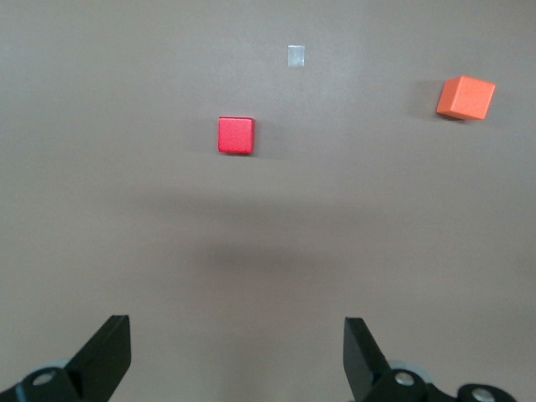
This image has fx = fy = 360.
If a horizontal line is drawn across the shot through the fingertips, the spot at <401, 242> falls above it.
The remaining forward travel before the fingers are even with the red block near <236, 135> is 35.2 centimeters.
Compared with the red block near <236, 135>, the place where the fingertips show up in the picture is lower.
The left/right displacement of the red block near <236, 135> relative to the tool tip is 2.5 centimeters to the left.
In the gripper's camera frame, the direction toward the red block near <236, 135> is up.
